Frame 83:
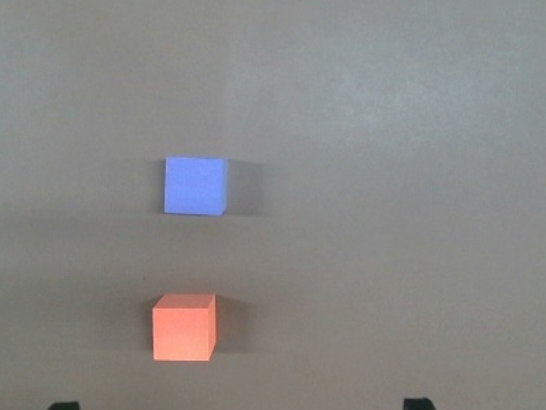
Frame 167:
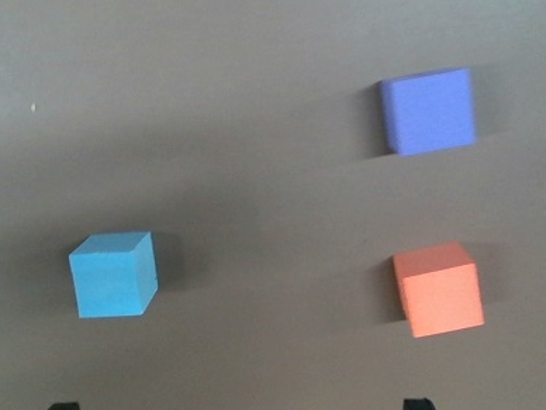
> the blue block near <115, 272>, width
7.8 centimeters
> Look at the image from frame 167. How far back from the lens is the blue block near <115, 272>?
47.6 centimeters
